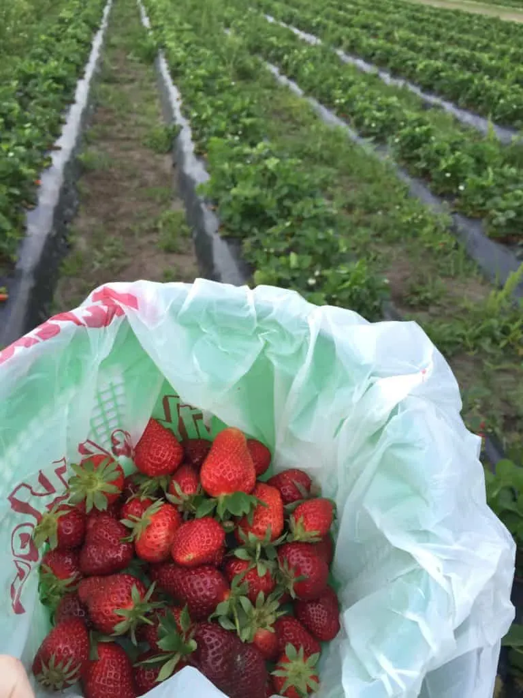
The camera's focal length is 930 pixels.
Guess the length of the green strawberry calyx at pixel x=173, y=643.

About 41 mm.

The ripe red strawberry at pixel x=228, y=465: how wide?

Looks like 31 mm.

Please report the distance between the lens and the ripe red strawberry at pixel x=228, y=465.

Somewhere near 550 mm.

